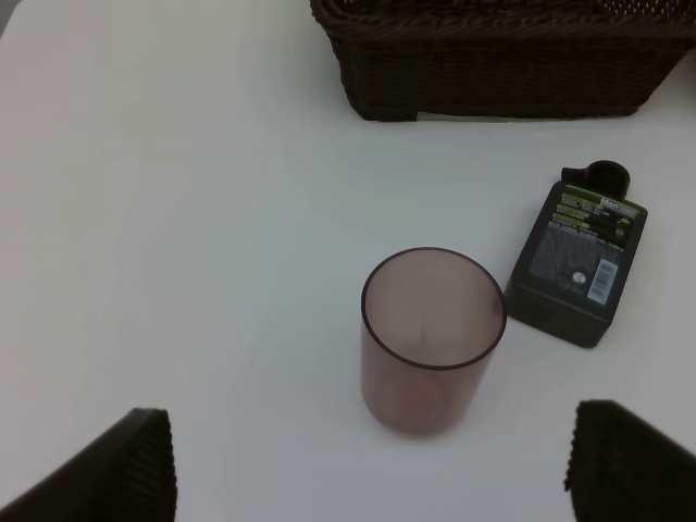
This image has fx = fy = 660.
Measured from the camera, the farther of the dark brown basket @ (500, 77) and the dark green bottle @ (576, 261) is the dark brown basket.
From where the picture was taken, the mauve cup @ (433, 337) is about 365 millimetres away.
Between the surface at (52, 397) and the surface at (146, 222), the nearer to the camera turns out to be the surface at (52, 397).
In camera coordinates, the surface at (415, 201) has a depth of 465 millimetres.
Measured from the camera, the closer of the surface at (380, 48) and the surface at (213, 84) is the surface at (380, 48).
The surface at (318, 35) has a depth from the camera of 579 millimetres.
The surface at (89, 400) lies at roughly 371 millimetres from the camera.
